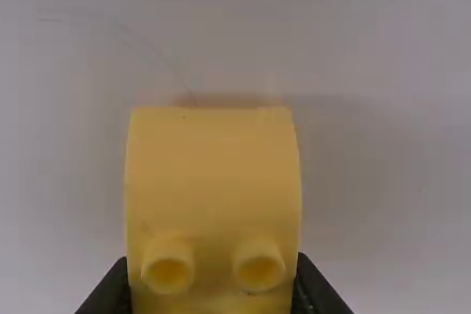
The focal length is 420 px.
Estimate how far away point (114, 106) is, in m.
0.094
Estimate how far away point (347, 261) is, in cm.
11.5
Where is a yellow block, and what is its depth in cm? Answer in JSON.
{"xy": [214, 174], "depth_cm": 7.9}
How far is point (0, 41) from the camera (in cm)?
8.7
